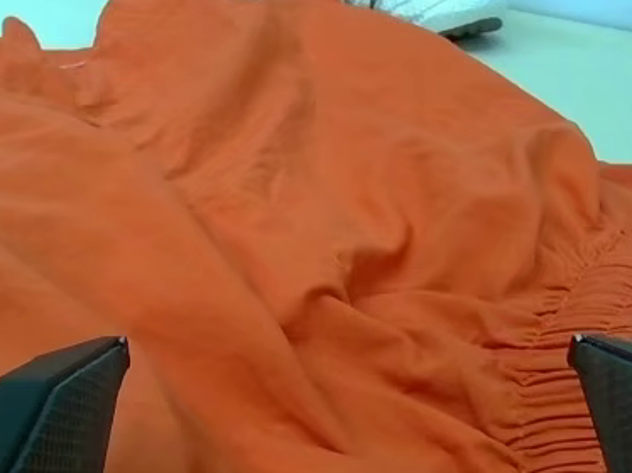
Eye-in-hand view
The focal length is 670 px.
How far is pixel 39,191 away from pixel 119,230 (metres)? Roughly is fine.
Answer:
0.04 metres
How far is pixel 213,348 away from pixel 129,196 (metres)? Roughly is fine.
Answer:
0.07 metres
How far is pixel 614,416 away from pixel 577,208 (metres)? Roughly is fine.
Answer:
0.17 metres
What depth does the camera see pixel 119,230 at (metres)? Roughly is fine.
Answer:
0.19 metres
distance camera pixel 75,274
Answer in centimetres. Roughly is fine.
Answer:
18 centimetres
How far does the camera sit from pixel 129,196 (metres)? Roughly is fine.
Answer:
0.21 metres
